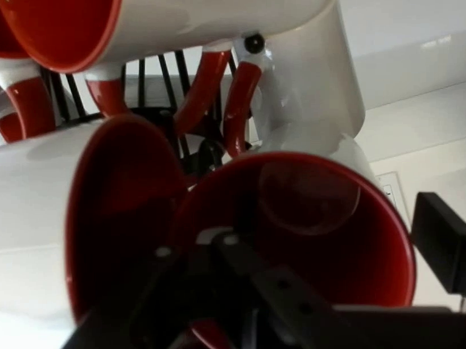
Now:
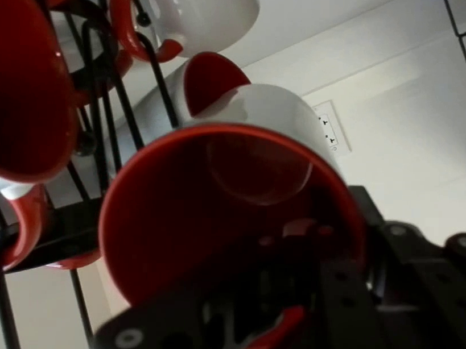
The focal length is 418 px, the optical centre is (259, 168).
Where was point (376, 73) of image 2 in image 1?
[449, 150]
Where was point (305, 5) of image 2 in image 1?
[386, 77]
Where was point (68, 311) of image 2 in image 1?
hidden
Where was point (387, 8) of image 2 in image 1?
out of view
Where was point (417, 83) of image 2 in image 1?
out of view
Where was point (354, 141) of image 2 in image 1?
hidden
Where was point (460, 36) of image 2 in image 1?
out of view
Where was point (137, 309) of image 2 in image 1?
on the gripper
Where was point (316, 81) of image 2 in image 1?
[384, 149]
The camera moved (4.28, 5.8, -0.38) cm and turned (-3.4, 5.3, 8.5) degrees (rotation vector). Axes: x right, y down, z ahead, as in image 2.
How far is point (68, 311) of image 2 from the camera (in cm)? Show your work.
In image 1: hidden, so can't triangulate
Estimated depth: about 75.9 cm
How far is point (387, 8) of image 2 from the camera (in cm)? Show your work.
In image 1: out of view, so can't triangulate
Estimated depth: about 79.8 cm
